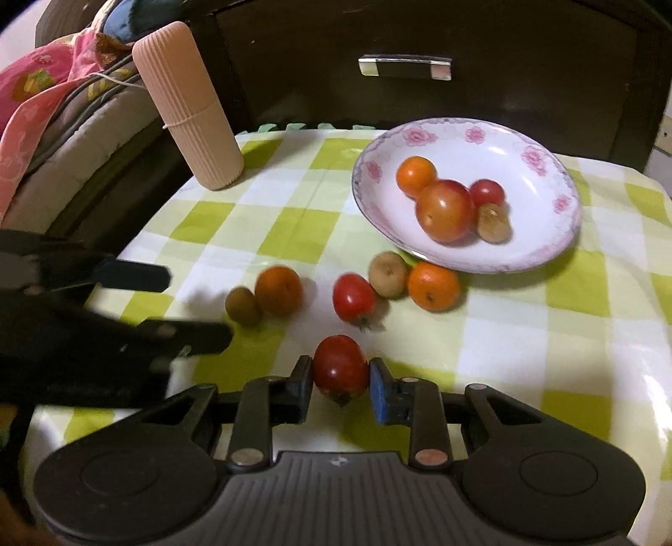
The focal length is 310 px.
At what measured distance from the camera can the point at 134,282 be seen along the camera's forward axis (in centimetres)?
16.6

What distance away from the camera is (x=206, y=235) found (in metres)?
0.281

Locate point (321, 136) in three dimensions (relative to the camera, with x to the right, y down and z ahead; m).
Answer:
(-0.020, -0.184, 0.336)

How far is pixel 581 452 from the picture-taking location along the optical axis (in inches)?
1.86

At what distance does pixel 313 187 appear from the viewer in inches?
11.41

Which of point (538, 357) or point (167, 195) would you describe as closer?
point (538, 357)

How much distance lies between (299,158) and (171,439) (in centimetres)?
31.9

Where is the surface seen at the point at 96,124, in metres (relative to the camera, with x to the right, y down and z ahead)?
(-0.271, -0.188, 0.232)

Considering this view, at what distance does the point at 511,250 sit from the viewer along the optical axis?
201 mm

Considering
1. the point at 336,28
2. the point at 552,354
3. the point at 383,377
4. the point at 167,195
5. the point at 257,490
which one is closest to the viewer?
the point at 257,490

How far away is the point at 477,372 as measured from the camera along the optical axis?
17.3 centimetres

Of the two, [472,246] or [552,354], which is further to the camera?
[472,246]

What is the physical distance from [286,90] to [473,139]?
0.760 ft

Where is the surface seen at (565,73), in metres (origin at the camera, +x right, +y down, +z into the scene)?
(0.210, -0.203, 0.176)

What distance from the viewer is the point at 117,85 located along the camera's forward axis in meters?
0.239

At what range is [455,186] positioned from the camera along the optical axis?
193mm

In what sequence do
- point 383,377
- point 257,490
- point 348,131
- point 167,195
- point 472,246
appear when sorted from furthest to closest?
1. point 167,195
2. point 348,131
3. point 472,246
4. point 383,377
5. point 257,490

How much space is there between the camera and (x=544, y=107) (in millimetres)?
218

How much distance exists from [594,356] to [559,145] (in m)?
0.224

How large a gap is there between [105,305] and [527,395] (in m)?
0.367

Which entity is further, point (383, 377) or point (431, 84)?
point (431, 84)

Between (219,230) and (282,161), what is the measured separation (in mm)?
110
